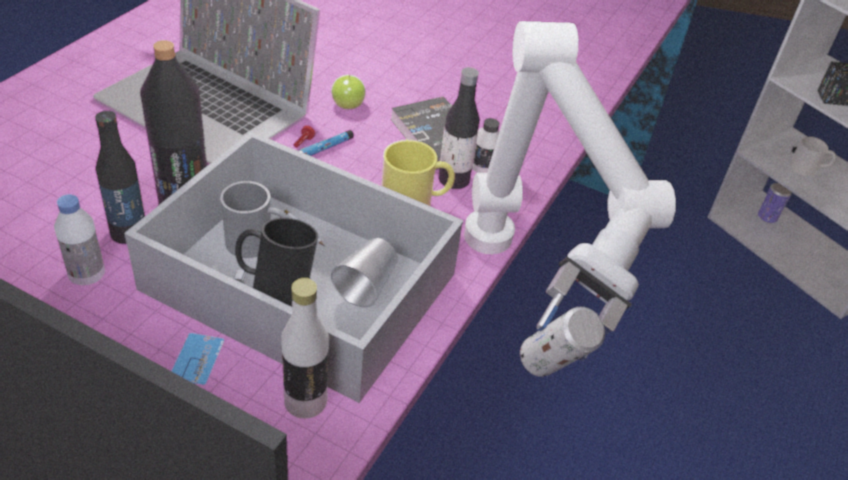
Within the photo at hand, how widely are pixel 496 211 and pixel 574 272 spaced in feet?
1.103

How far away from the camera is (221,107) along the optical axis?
1642 mm

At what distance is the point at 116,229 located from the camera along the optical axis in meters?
1.346

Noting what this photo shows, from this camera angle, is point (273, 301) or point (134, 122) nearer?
point (273, 301)

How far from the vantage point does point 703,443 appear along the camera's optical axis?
210.4cm

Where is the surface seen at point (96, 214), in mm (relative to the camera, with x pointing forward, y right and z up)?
(1413, -547, 43)

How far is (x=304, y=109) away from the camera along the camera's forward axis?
1.651 metres

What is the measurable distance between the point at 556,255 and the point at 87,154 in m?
1.453

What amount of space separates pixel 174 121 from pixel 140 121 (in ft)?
1.145

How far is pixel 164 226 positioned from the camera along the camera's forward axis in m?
1.282

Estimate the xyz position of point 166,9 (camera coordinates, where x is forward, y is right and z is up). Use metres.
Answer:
(1.916, -0.584, 0.523)

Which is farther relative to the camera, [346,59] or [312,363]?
[346,59]

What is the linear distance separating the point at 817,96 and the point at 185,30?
1.681 m

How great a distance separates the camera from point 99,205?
1.429 meters

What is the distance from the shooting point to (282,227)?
1234 mm

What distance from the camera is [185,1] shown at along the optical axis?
5.609 feet

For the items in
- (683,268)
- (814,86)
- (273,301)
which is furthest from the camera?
(683,268)
